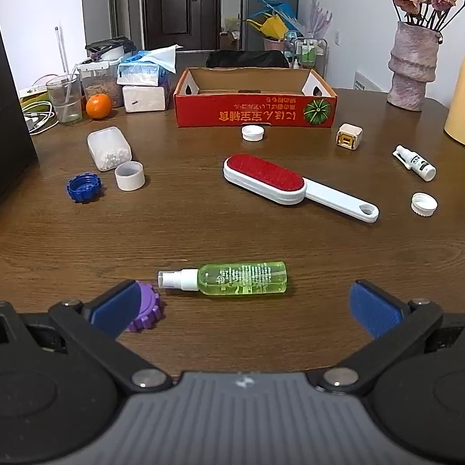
Measure the width of the white cup from the image. [centimeters]
=> about 4.4cm
Camera-to-small white bottle at column 415, row 164 range (centimeters)?
=> about 52.8cm
